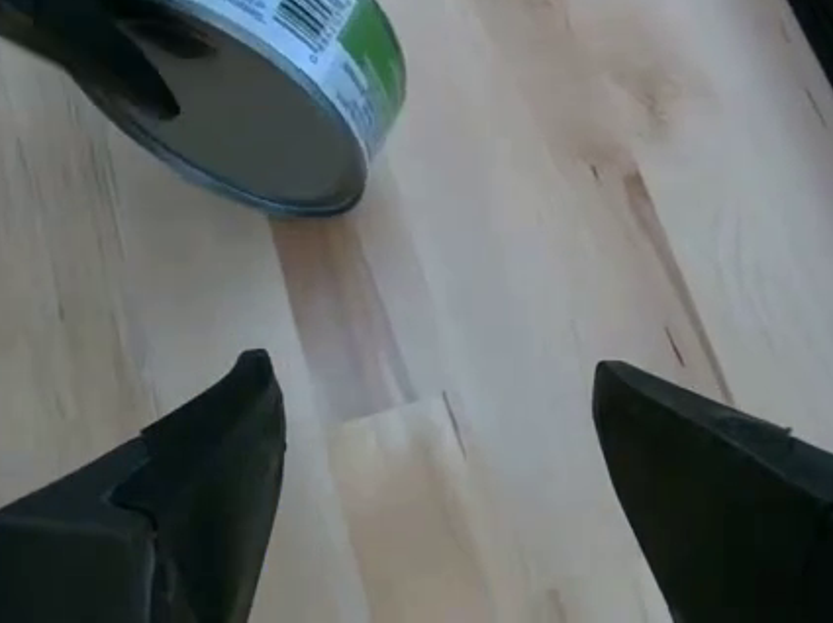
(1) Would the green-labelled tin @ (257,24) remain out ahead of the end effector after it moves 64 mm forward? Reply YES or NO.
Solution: NO.
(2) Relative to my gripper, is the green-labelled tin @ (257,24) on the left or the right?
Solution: left
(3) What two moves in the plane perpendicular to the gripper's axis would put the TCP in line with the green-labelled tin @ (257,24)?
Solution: Left 36 mm, up 58 mm.
